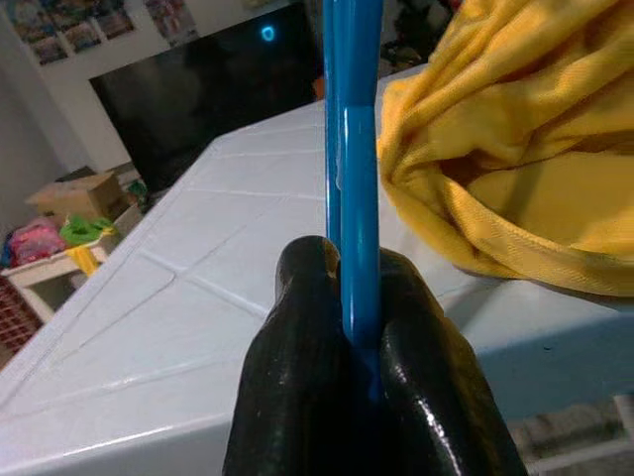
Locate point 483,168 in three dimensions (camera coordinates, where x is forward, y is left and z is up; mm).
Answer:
(189, -77, 34)

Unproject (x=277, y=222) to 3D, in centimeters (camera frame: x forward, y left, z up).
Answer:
(32.6, 3.5, 1.4)

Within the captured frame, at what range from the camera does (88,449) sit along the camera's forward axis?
17.5 cm

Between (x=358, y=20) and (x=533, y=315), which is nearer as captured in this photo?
(x=358, y=20)

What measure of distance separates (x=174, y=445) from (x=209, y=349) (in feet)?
0.164

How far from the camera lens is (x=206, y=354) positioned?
0.205 meters

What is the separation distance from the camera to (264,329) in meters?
0.067

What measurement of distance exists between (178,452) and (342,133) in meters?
0.158

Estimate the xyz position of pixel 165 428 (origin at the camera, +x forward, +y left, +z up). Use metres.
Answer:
(0.169, 0.065, -0.079)

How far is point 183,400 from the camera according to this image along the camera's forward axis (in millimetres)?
181

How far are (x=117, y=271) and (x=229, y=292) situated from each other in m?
0.158

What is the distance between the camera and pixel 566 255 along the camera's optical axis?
14.0 cm

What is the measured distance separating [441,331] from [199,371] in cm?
16.1

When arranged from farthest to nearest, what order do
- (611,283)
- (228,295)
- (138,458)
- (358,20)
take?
(228,295) > (138,458) > (611,283) > (358,20)

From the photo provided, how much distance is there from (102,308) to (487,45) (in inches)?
11.85

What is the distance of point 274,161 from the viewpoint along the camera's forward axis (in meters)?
0.500

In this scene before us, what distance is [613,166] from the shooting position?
16.9 cm

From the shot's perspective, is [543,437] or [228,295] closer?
[228,295]

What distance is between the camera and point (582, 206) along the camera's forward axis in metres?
0.165

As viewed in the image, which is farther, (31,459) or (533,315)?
(31,459)

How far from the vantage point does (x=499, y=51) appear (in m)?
0.170

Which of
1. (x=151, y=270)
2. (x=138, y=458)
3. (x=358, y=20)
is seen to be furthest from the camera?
(x=151, y=270)
